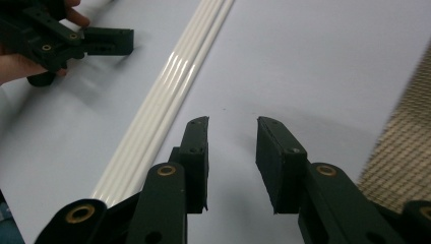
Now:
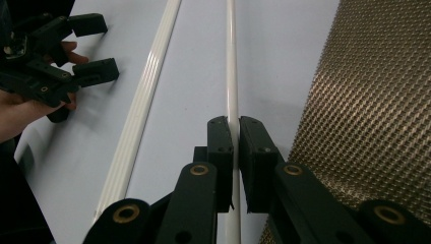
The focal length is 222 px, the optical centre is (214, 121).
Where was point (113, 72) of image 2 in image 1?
[129, 46]
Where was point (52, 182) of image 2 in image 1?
[21, 156]
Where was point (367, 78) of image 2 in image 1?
out of view
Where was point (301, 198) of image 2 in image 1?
on the gripper
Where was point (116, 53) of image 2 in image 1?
[131, 24]
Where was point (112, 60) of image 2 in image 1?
[131, 32]
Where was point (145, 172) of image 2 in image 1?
hidden
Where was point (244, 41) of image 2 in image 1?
[309, 51]
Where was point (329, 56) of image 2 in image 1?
[415, 91]
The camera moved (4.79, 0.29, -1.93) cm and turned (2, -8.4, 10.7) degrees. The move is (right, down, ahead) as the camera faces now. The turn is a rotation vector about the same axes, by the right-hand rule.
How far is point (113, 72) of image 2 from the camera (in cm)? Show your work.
In image 1: (129, 46)
Lens distortion: small
Without the rotation = (129, 46) rotated by (-2, 8.4, -10.7) degrees = (154, 71)
Parallax in x = 154 - 113 = 41 px
Pixels from centre = 154 - 214 = -60 px
Depth = (focal length · move right - pixels from centre · move ahead) / parallax = (222 · 4.79 - (-60) · (-1.93)) / 41 = (1063.38 - 115.8) / 41 = 947.58 / 41 = 23.1 cm
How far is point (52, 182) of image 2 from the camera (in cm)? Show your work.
In image 1: (21, 156)
Lens distortion: small
Without the rotation = (21, 156) rotated by (-2, 8.4, -10.7) degrees = (80, 189)
Parallax in x = 80 - 52 = 28 px
Pixels from centre = 80 - 214 = -134 px
Depth = (focal length · move right - pixels from centre · move ahead) / parallax = (222 · 4.79 - (-134) · (-1.93)) / 28 = (1063.38 - 258.62) / 28 = 804.76 / 28 = 28.7 cm
